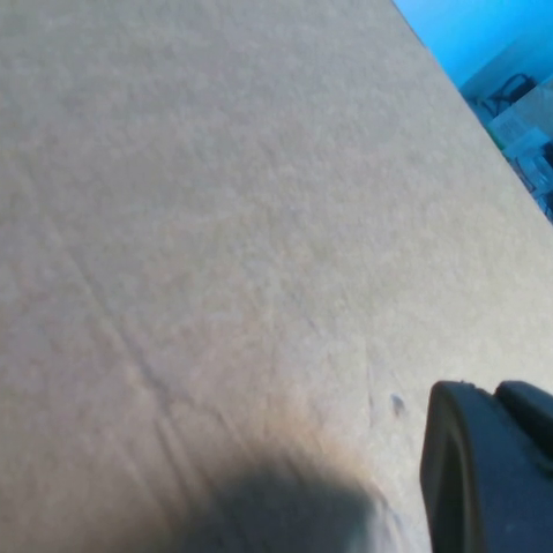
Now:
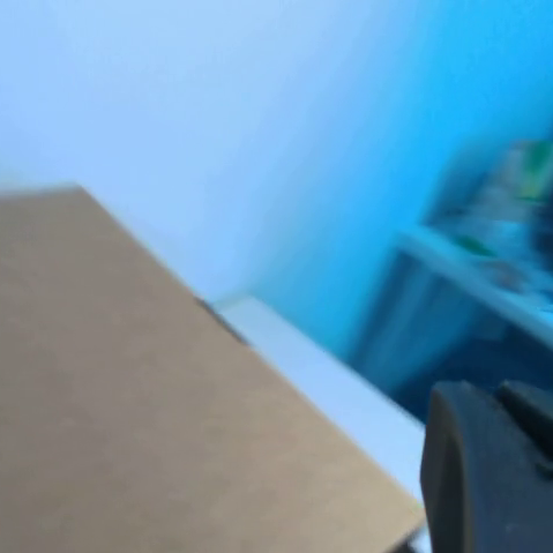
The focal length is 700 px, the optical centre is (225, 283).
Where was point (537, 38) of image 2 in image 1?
out of view
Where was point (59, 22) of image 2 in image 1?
out of view
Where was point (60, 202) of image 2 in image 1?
out of view
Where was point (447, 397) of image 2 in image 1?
on the gripper
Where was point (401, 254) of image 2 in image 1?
hidden
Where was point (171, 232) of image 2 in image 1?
out of view
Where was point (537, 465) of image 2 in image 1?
on the gripper
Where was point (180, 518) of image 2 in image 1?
hidden
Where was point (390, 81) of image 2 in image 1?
out of view
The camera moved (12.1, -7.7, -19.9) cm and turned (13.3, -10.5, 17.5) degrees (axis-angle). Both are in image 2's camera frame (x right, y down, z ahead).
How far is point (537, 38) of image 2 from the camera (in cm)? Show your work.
Same point in image 1: out of view, so can't triangulate
Depth ≈ 109.5 cm
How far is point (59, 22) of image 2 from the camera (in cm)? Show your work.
Same point in image 1: out of view, so can't triangulate
Depth ≈ 49.3 cm
